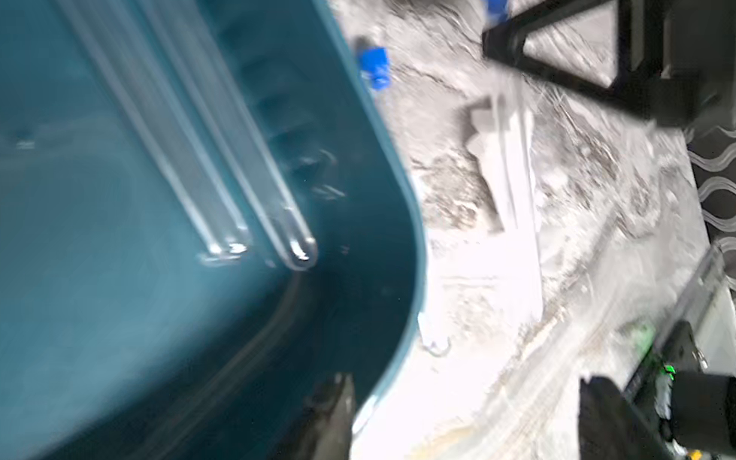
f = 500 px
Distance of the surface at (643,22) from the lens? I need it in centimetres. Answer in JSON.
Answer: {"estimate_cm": 18.2}
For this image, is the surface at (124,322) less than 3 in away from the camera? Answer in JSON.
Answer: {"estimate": false}
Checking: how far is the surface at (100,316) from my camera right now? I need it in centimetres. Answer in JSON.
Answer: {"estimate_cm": 19.7}
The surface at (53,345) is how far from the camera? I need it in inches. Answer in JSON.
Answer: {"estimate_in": 7.5}
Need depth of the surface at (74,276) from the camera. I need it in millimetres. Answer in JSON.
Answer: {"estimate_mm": 192}
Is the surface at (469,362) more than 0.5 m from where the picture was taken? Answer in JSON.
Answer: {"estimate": false}
